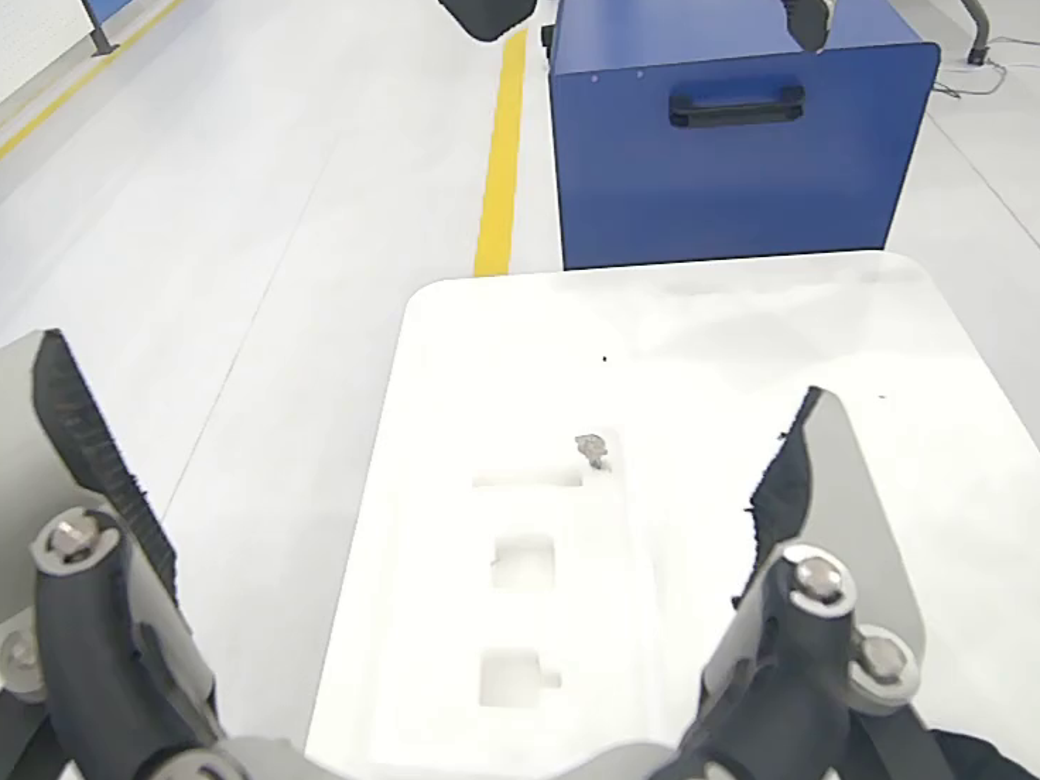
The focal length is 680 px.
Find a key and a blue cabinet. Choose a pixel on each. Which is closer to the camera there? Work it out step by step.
Key: pixel (594, 444), depth ≈ 61.1 cm
Blue cabinet: pixel (728, 134), depth ≈ 76.6 cm
Comparison: 61.1 < 76.6
Answer: key
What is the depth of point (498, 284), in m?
0.854
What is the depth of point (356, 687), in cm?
49.3
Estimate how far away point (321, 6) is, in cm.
380.8
